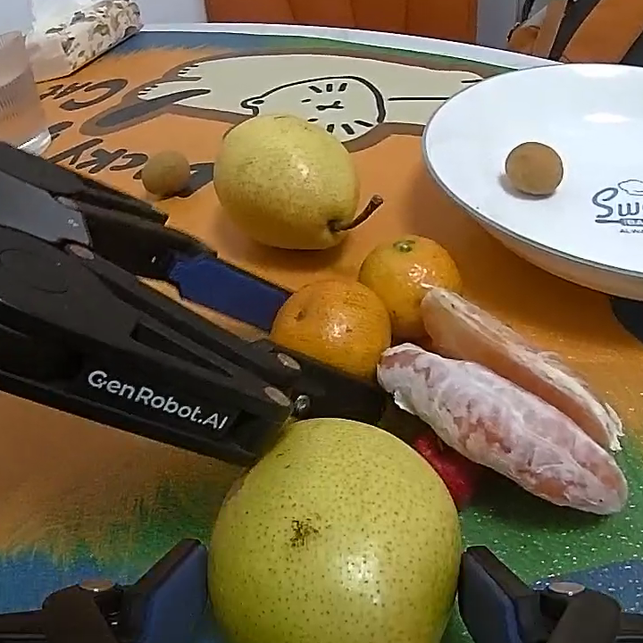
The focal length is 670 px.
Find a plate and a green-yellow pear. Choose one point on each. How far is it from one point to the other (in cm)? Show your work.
Plate: pixel (631, 134), depth ≈ 32.2 cm
Green-yellow pear: pixel (334, 554), depth ≈ 12.0 cm
Difference across the image ≈ 24.0 cm
Depth difference = 32.2 - 12.0 = 20.2 cm
Straight-line distance = √(difference across the image² + depth difference²) = √(24.0² + 20.2²) = 31.4 cm
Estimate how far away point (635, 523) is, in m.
0.189
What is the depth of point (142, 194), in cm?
38.6
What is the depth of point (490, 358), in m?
0.201
